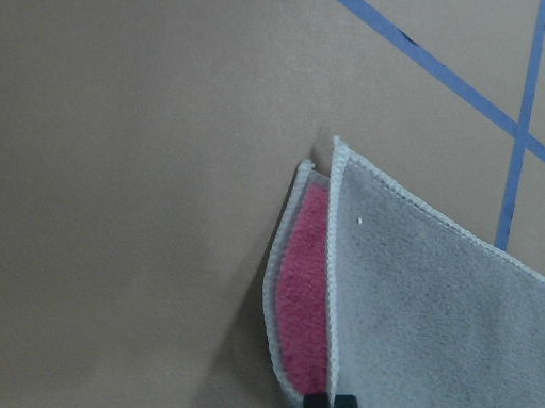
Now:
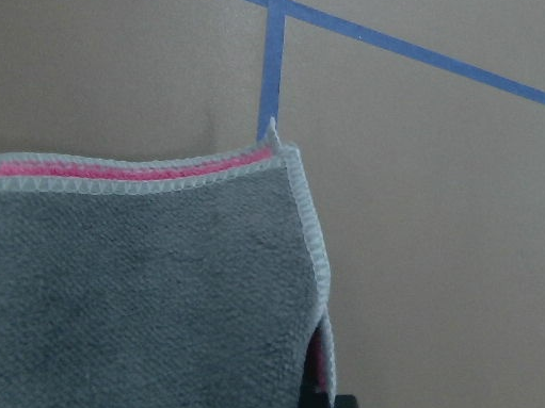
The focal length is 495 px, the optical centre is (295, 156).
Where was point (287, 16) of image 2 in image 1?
[526, 150]
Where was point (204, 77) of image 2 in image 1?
[464, 197]
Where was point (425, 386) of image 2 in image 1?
out of view
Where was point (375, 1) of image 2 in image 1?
out of view
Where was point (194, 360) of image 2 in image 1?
out of view
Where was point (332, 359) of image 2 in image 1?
out of view
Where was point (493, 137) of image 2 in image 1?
out of view
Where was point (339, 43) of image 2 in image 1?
out of view
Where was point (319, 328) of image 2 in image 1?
out of view
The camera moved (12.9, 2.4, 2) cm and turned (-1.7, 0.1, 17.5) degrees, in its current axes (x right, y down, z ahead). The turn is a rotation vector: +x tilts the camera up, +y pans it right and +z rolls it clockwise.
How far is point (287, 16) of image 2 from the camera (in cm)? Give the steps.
Same point in image 1: (526, 150)
Lens distortion: small
Without the rotation = (526, 150) rotated by (1.7, -0.1, -17.5) degrees = (511, 66)
Disparity in x = 511 - 287 = 224 px
Pixels from centre = 511 - 295 = 216 px
Depth = (focal length * move right - pixels from centre * move ahead) / disparity = (495 * 12.9 - 216 * 2) / 224 = (6385.5 - 432) / 224 = 5953.5 / 224 = 26.6 cm
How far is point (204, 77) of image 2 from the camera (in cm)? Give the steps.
Same point in image 1: (464, 197)
Lens distortion: small
Without the rotation = (464, 197) rotated by (1.7, -0.1, -17.5) degrees = (465, 130)
Disparity in x = 465 - 204 = 261 px
Pixels from centre = 465 - 295 = 170 px
Depth = (focal length * move right - pixels from centre * move ahead) / disparity = (495 * 12.9 - 170 * 2) / 261 = (6385.5 - 340) / 261 = 6045.5 / 261 = 23.2 cm
